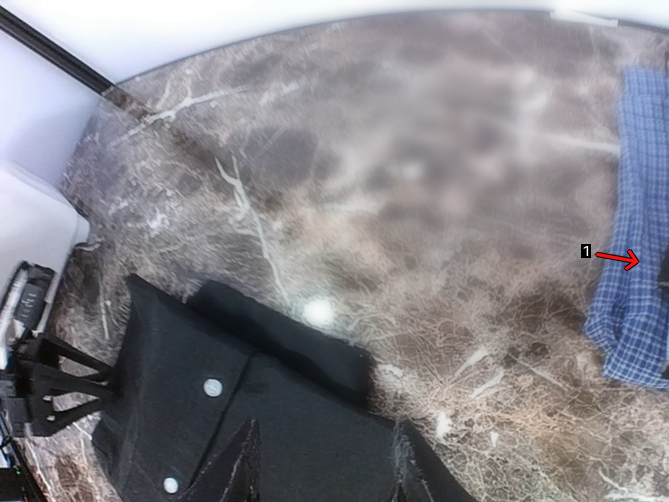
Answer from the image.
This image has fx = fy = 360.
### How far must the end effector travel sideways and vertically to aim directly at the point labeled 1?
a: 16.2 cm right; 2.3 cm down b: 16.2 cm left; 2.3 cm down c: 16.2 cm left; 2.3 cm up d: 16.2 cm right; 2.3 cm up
d

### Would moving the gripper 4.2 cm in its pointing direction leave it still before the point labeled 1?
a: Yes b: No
a

